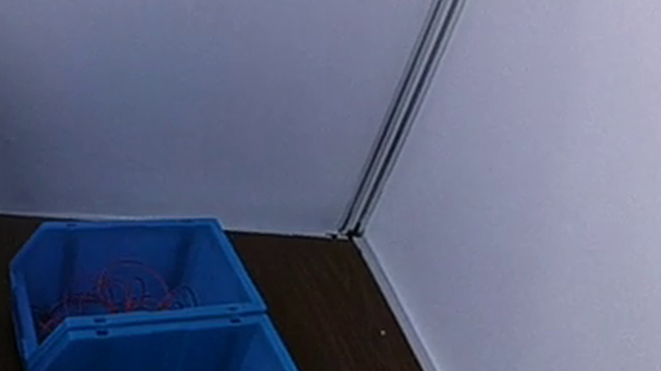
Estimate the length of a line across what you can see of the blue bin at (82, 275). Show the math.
Real size ≈ 24.2 cm
Opposite edges: (13, 305), (230, 247)
Apparent size = sqrt((230 - 13)^2 + (305 - 247)^2) = 225 px
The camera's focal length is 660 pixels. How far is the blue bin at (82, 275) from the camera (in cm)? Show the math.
Distance = focal length * real size / apparent size = 660 * 24.2 / 225 = 71.0 cm
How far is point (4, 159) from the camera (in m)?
0.847
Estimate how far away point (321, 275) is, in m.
0.935
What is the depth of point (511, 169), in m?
0.759
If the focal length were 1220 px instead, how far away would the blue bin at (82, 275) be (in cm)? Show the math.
Distance = focal length * real size / apparent size = 1220 * 24.2 / 225 = 131.2 cm
